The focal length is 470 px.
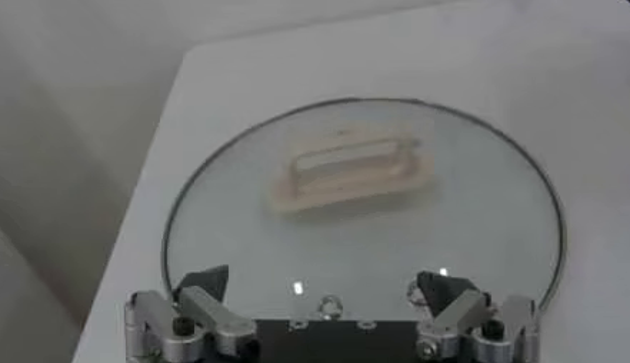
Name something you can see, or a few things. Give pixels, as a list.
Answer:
- round glass lid [362, 207]

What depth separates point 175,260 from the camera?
33.4 cm

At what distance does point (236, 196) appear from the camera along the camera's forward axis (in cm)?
37.2

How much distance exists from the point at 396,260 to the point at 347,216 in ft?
0.161

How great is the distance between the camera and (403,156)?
1.020ft

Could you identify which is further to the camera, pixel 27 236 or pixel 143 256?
pixel 27 236

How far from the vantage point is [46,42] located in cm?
59.6

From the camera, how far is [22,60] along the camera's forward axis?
0.608 meters

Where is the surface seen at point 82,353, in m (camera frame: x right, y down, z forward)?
(-0.150, 0.110, 0.299)

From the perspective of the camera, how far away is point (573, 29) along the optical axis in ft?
1.649

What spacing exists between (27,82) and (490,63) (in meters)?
0.595

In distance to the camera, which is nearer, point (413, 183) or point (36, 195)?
point (413, 183)

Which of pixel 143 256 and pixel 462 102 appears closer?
pixel 143 256

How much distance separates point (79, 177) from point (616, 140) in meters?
0.718

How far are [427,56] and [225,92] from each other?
0.221m

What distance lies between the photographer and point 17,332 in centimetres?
61.5

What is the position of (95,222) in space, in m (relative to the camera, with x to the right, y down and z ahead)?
(-0.383, 0.070, 0.805)

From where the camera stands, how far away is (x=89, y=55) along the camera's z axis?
2.010 feet
